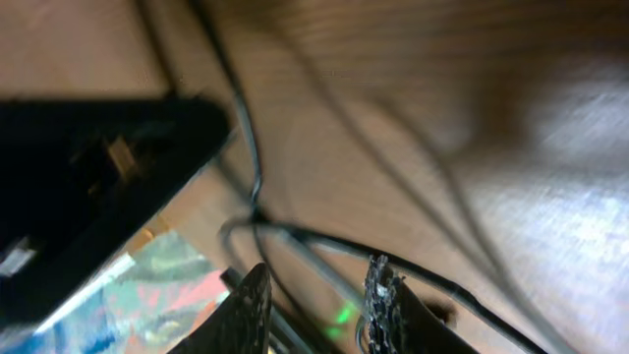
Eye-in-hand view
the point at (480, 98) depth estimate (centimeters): 7.9
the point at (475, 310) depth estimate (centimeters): 12.7
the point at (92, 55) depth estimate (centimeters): 32.1
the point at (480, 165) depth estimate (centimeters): 8.9
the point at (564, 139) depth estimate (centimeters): 7.1
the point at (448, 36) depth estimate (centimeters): 7.6
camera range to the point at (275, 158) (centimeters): 17.3
